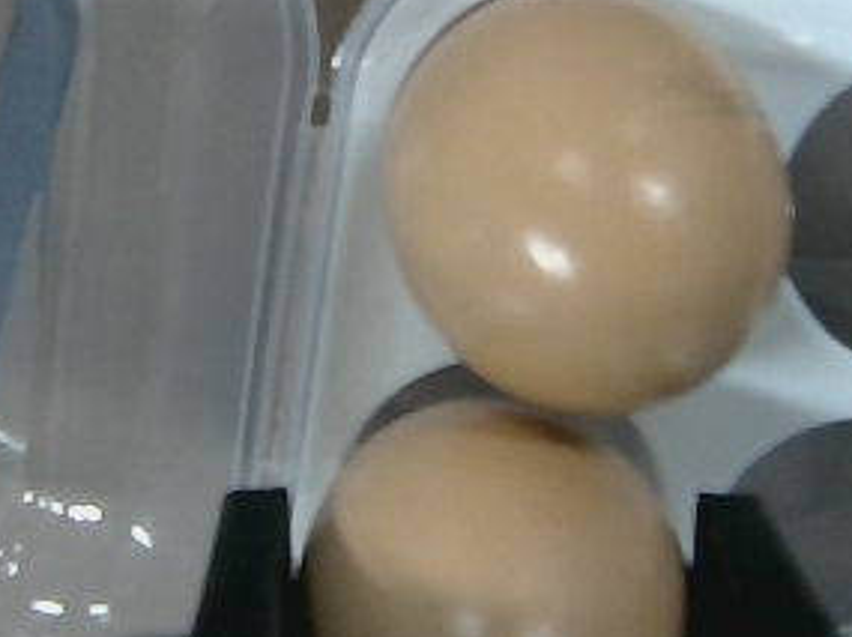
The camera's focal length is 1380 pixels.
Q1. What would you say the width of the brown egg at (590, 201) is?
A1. Approximately 3.8cm.

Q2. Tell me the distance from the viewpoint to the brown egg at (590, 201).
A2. Estimated at 12.5cm.

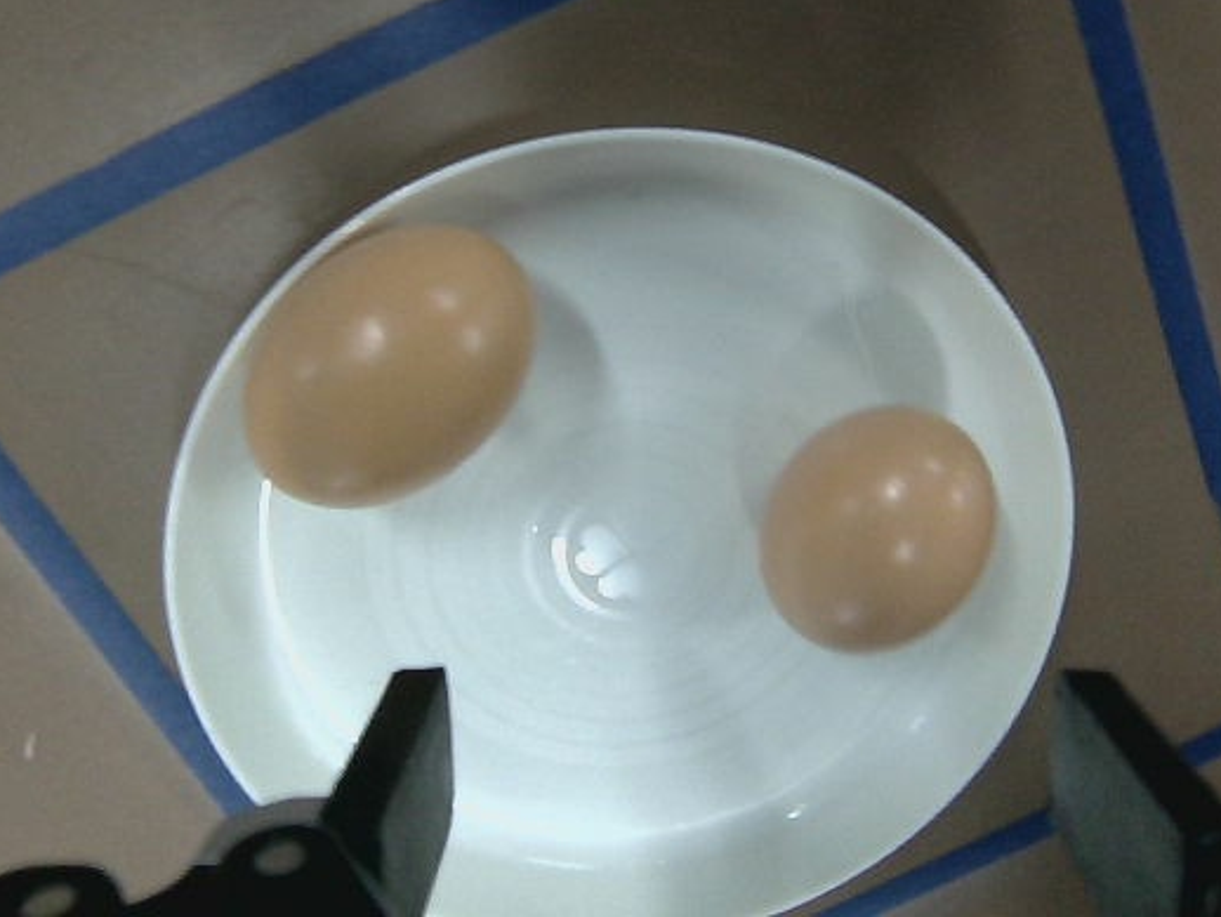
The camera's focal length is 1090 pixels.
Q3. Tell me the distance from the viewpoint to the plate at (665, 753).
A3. Estimated at 25.3cm.

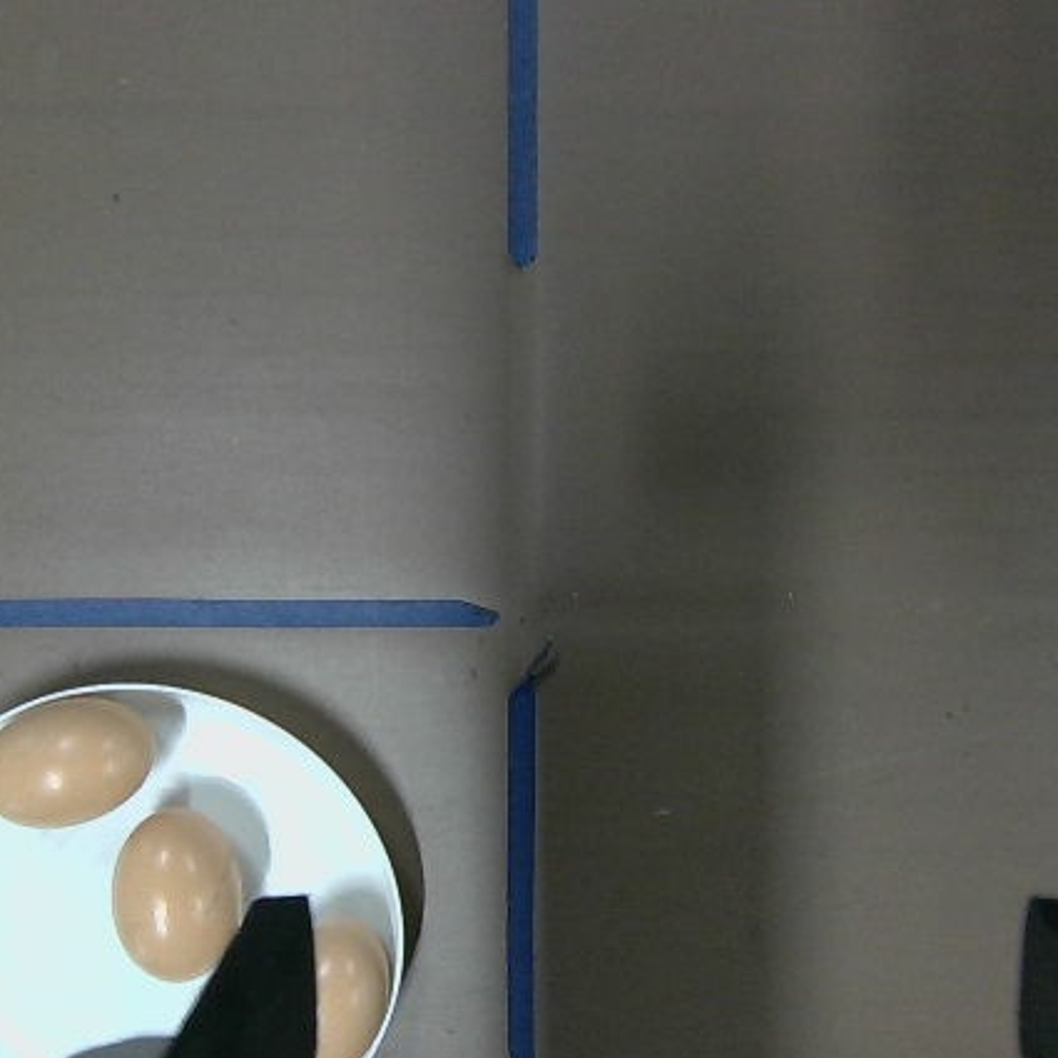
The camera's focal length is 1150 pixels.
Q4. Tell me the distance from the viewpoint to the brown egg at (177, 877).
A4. Estimated at 38.3cm.

